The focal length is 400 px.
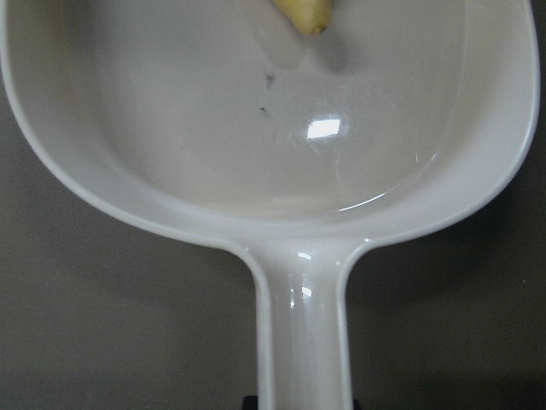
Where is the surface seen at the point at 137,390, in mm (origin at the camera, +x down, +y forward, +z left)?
(96, 207, 71)

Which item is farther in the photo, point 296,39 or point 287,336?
point 296,39

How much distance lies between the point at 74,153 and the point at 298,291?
0.380 ft

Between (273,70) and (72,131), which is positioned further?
(273,70)

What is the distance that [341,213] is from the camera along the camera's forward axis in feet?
0.66

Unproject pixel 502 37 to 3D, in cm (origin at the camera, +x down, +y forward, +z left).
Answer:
(-8.8, 20.5, -11.9)

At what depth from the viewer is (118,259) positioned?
204mm

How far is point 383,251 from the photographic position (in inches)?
8.68

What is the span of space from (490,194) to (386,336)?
3.75 inches

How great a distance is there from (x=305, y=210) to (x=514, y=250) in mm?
127

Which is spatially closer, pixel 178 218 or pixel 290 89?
pixel 178 218

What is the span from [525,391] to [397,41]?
21.5 centimetres

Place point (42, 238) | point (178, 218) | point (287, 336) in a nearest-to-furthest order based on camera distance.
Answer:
point (287, 336) → point (178, 218) → point (42, 238)

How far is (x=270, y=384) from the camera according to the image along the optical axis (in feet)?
0.42

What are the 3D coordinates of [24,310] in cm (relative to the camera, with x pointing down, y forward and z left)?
(5.2, 20.0, 12.6)

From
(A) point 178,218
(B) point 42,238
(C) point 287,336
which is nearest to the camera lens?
(C) point 287,336

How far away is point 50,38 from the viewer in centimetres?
18.6

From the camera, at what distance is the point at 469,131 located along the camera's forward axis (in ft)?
0.67

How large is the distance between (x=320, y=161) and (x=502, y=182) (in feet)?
0.28

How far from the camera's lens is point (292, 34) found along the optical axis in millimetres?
212

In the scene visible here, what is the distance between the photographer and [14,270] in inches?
7.83

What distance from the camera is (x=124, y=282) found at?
0.20 metres
